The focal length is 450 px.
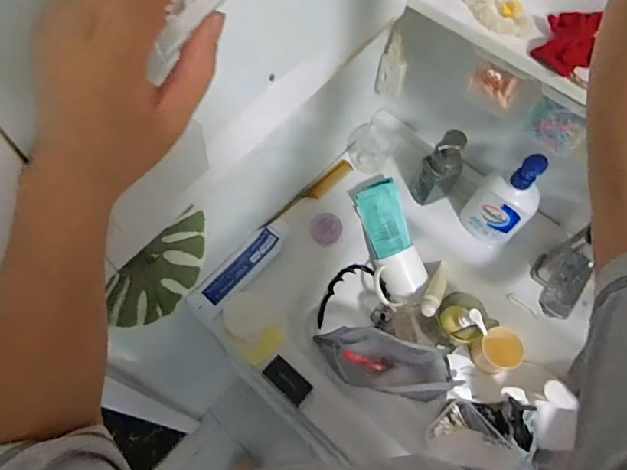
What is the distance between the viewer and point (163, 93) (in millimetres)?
189

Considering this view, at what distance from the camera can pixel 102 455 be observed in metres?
0.28

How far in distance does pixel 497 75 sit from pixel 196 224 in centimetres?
39.3

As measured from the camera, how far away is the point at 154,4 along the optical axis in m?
0.15

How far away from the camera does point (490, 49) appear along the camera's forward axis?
0.50m

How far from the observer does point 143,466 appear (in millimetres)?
1429

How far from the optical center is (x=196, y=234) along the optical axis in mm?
518

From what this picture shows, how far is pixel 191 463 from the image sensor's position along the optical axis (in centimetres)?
146.7

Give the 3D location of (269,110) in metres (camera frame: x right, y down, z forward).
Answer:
(-0.041, -0.116, 0.407)

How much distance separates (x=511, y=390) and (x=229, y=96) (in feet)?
2.07

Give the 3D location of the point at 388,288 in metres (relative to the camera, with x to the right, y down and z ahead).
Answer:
(0.137, 0.096, 0.826)

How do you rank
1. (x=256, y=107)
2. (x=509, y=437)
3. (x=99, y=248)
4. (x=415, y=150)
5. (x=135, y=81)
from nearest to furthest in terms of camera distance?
(x=135, y=81)
(x=99, y=248)
(x=256, y=107)
(x=509, y=437)
(x=415, y=150)

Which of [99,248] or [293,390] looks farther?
[293,390]

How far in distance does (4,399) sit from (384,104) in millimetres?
732

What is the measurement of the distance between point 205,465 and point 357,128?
1216mm

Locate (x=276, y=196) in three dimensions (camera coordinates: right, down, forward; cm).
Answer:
(-6.2, -6.7, 74.6)

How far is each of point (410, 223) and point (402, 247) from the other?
2.61 inches

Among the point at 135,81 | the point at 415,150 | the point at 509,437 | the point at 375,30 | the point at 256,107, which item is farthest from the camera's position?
the point at 415,150

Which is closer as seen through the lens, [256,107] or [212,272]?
[256,107]

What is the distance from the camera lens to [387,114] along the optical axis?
0.83m

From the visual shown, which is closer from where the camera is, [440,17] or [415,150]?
[440,17]

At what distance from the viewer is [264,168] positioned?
0.67m

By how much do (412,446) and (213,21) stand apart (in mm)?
700
